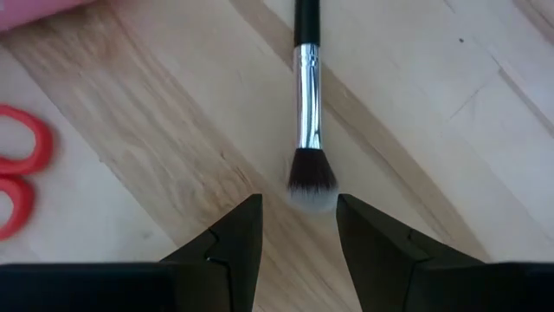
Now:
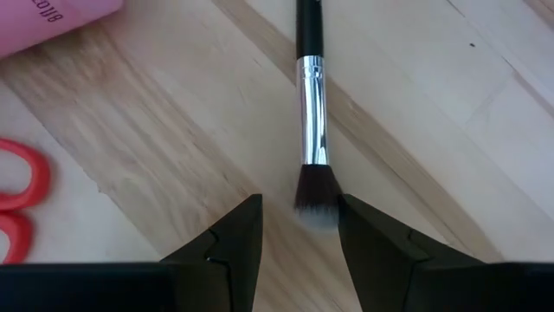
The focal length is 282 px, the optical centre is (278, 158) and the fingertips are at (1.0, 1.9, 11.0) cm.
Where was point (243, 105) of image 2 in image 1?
[242, 88]
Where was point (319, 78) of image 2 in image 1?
[315, 66]
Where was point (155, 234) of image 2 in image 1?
[154, 207]
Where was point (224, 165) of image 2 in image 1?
[222, 145]
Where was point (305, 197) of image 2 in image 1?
[298, 178]
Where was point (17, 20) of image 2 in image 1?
out of view
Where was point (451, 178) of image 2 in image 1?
[439, 170]
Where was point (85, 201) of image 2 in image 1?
[86, 170]
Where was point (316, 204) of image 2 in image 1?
[308, 185]
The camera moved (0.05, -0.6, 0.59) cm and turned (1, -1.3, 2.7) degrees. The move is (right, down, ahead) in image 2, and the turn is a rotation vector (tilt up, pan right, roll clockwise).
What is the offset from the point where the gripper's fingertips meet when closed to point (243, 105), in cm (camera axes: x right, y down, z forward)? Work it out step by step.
In image 1: (242, 88)
Lens distortion: small
With the camera's turn undone = (242, 88) rotated by (-1, 1.3, -2.7) degrees = (246, 95)
Shift in y = 95 − 105 = -10 px
Pixels from centre = 95 − 158 = -63 px
Depth = (focal length × move down − pixels from centre × move ahead) ÷ shift = (282 × (-0.6) − (-63) × 0.59) ÷ (-10) = (-169.2 − (-37.17)) ÷ (-10) = -132.03 ÷ (-10) = 13.2 cm
Right of the camera = (x − centre x) × depth ÷ focal length = (243 − 278) × 13.2 ÷ 282 = -1.6 cm
Down from the camera = (y − centre y) × depth ÷ focal length = (105 − 158) × 13.2 ÷ 282 = -2.5 cm
From the fingertips = (right, down, depth) − fingertips = (-1.6, -2.5, 13.2) − (1.0, 1.9, 11.0) = (-2.6, -4.4, 2.2) cm
Would closing now pinch that exact spot? no
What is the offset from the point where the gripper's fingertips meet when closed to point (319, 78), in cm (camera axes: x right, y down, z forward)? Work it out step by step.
In image 1: (315, 66)
Lens distortion: small
With the camera's turn undone = (315, 66) rotated by (-1, 1.3, -2.7) degrees = (317, 69)
Shift in y = 69 − 78 = -9 px, too small to triangulate
Depth ≈ 12.2 cm
Right of the camera = (x − centre x) × depth ÷ focal length = (319 − 278) × 12.2 ÷ 282 = 1.8 cm
Down from the camera = (y − centre y) × depth ÷ focal length = (78 − 158) × 12.2 ÷ 282 = -3.5 cm
From the fingertips = (right, down, depth) − fingertips = (1.8, -3.5, 12.2) − (1.0, 1.9, 11.0) = (0.8, -5.4, 1.2) cm
Would closing now pinch that exact spot? no
